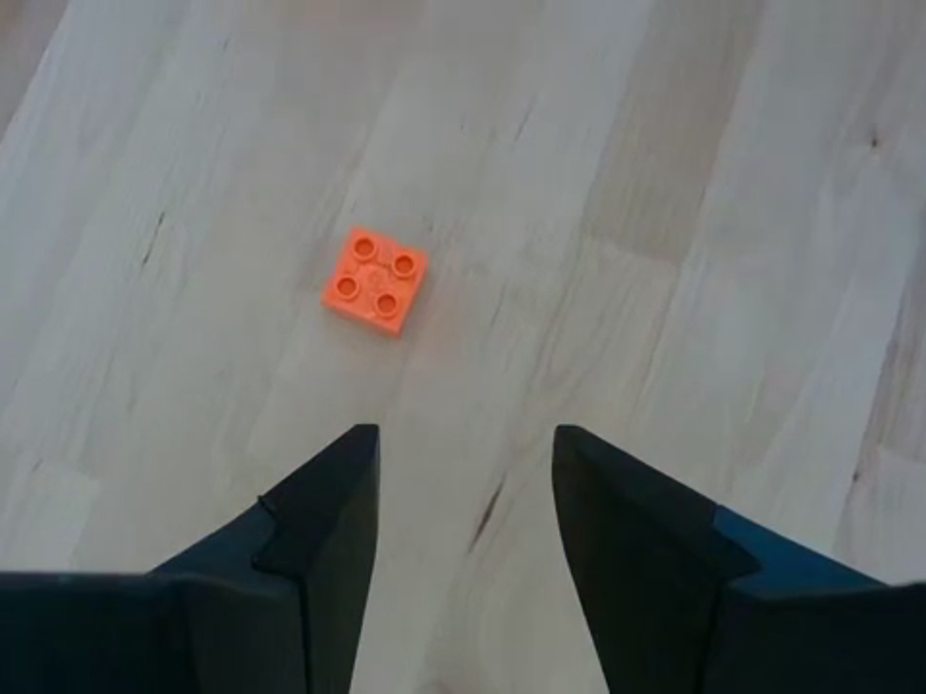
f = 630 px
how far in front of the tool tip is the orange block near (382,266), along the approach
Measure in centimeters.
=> 13.6
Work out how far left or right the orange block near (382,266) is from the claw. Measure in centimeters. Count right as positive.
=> -1.8
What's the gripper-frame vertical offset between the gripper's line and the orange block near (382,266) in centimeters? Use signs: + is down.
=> -0.6
